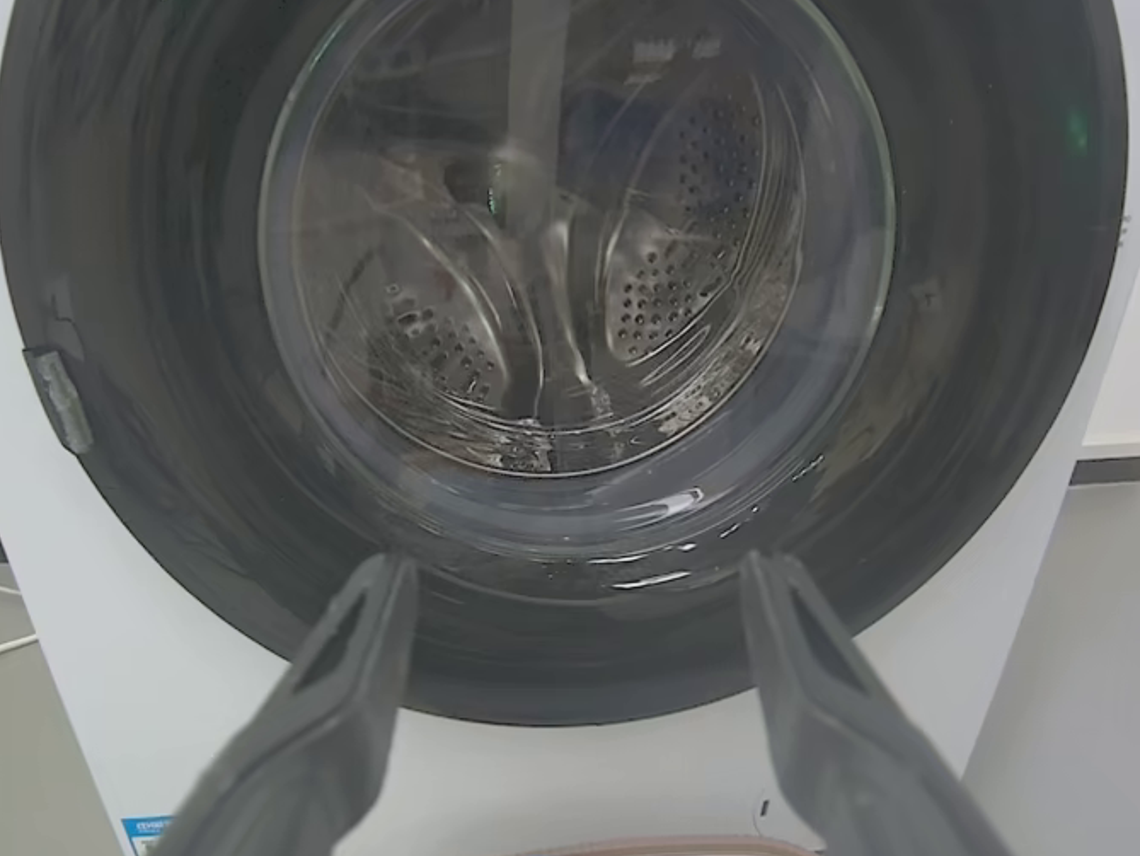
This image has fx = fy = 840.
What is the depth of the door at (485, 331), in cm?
37.8
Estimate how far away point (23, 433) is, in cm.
39.5
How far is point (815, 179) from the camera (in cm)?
41.5
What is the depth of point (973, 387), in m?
0.419
